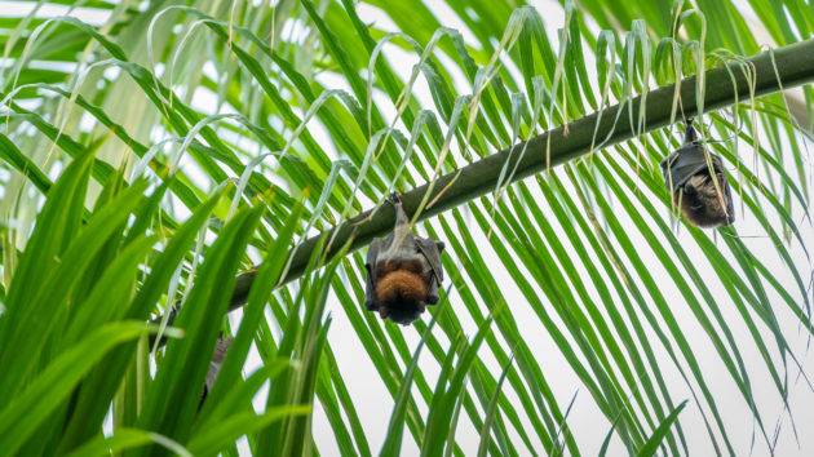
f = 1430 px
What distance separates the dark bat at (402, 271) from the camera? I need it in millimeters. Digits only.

2862

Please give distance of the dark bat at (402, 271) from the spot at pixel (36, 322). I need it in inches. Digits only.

44.4

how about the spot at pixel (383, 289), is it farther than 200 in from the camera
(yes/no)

no

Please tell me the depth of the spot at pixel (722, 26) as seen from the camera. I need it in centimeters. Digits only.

335.7

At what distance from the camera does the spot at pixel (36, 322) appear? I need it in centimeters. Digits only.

183.4

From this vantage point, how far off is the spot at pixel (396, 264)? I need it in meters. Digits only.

2.876

